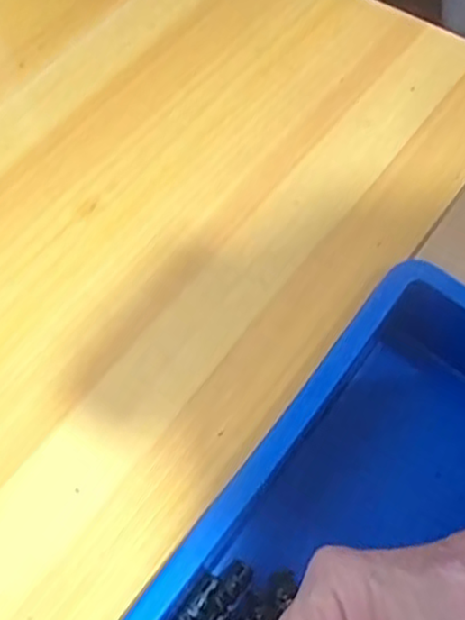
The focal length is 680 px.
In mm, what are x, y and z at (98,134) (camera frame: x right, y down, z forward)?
(-94, -123, 474)

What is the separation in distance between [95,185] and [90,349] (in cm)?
12.0

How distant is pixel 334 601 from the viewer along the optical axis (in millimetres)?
286

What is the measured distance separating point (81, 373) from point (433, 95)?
296 mm

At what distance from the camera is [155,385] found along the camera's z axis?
0.380 metres

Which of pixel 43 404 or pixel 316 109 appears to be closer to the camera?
pixel 43 404

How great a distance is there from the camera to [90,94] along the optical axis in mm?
490

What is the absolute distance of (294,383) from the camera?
0.374 metres

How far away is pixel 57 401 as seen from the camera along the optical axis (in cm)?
38.0

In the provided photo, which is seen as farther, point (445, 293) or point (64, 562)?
point (445, 293)

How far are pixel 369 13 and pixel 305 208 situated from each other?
0.187m

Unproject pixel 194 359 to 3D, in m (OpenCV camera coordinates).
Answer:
(-0.021, 0.027, 0.386)

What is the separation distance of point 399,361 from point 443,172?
125mm

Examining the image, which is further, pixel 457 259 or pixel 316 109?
pixel 457 259

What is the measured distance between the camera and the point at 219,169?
45.0 centimetres

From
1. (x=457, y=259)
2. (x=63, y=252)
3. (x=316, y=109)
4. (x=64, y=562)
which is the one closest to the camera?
(x=64, y=562)

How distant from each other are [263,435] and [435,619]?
0.126 meters

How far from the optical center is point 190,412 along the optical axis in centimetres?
37.1

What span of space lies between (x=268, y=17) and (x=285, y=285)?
23.8 centimetres

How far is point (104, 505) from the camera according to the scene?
35.6 centimetres

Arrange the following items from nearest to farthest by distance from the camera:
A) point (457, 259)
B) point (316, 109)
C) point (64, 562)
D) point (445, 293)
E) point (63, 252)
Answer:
1. point (64, 562)
2. point (445, 293)
3. point (63, 252)
4. point (316, 109)
5. point (457, 259)

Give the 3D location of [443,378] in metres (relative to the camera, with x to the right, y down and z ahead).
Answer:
(0.134, 0.043, 0.432)

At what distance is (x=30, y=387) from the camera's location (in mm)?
385
